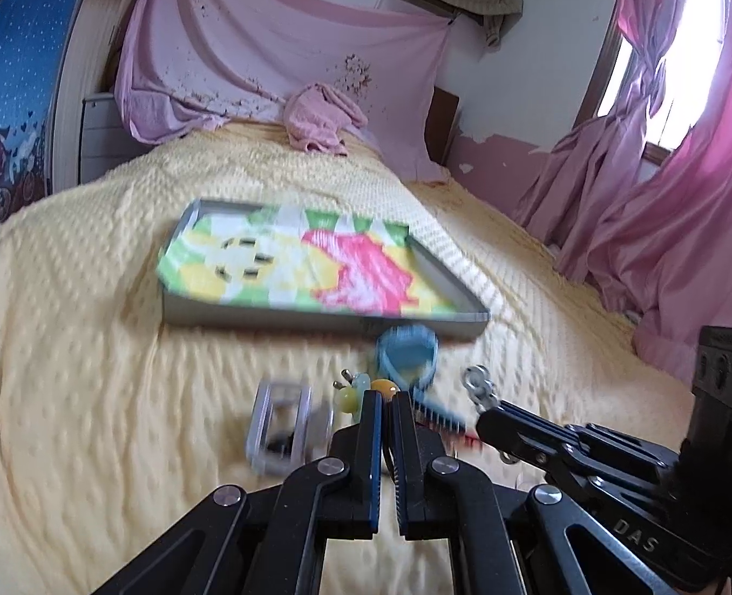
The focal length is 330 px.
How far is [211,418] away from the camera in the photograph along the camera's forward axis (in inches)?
7.54

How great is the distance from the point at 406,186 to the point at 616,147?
2.858 ft

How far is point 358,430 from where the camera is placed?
0.308 feet

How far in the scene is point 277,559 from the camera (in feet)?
0.151

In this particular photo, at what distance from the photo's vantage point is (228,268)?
0.341 metres

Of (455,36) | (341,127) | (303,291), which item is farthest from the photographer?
(455,36)

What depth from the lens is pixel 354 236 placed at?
50.5 cm

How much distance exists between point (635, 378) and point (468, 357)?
0.430 m

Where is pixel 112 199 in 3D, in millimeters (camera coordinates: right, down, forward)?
(-373, -148, 366)

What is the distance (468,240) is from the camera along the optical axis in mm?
943

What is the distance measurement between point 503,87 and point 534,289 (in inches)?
51.42

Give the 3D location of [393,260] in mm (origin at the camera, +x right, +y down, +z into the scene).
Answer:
(42, -56, 501)

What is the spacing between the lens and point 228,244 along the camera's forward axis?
0.382 meters

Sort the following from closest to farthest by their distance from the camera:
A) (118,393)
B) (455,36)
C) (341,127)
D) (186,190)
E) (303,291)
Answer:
(118,393), (303,291), (186,190), (341,127), (455,36)

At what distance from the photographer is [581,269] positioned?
88.1 cm

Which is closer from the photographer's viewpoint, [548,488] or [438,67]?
[548,488]

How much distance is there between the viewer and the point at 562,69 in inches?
40.84

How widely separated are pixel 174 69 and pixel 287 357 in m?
1.440

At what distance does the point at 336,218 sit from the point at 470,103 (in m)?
1.697

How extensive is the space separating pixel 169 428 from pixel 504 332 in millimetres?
400

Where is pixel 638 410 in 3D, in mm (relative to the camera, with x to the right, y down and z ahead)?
(415, 167, 358)

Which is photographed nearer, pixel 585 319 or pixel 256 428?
pixel 256 428

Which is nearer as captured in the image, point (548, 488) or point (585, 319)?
point (548, 488)
